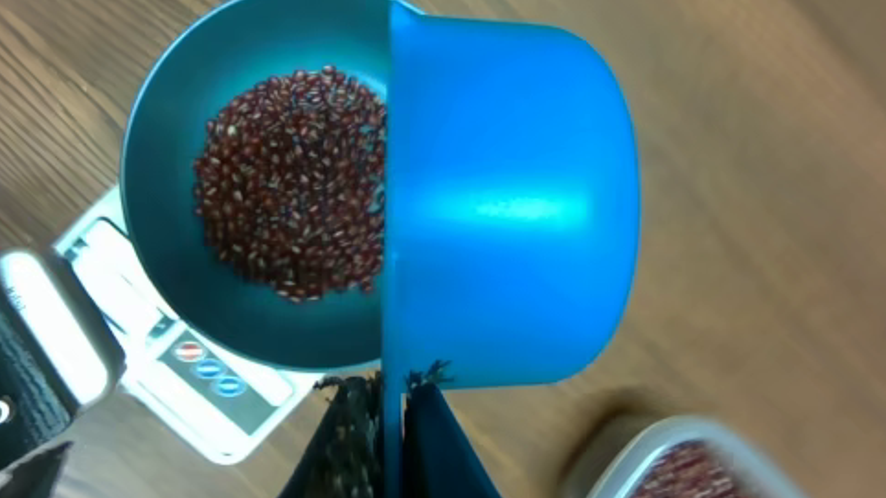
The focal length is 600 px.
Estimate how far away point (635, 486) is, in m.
0.312
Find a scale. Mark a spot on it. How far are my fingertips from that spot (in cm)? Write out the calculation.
Where the fingertips would meet: at (403, 411), depth ≈ 9.5 cm
Scale: at (223, 397), depth ≈ 32.6 cm
Ahead = object depth - fingertip depth = 32.6 - 9.5 = 23.1 cm
Right of the fingertips ≈ -9.9 cm
Down from the fingertips ≈ 7.8 cm
Distance = √(ahead² + right² + down²) = √(23.1² + (-9.9)² + 7.8²) = 26.3 cm
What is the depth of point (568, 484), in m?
0.368
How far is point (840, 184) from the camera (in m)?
0.424
